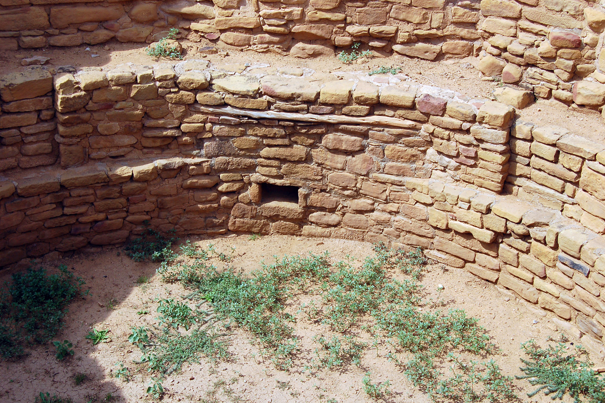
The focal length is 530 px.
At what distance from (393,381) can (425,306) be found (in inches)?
38.8

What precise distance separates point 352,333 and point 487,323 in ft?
4.17

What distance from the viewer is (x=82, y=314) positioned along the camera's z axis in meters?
5.05

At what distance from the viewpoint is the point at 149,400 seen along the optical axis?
4.25 metres

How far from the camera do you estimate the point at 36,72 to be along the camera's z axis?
17.5ft

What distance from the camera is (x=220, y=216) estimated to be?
6.20 m

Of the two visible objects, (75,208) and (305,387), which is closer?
(305,387)

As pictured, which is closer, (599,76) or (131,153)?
(599,76)

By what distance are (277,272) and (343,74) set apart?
7.46ft

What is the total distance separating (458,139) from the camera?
17.1ft

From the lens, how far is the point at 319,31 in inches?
243

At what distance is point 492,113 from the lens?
4934 millimetres

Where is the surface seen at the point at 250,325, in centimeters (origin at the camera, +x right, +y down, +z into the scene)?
(-47, 113, 488)

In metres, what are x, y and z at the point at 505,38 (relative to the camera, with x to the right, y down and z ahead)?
(2.08, -1.67, 5.48)

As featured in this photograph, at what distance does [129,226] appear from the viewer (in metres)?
5.94

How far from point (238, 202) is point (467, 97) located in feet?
8.93

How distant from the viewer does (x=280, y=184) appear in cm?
599

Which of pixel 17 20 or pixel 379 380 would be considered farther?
pixel 17 20

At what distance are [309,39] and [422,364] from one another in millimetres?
3826

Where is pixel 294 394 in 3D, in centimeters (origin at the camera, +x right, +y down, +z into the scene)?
(-6, 156, 433)

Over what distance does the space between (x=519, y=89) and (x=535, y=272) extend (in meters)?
1.81
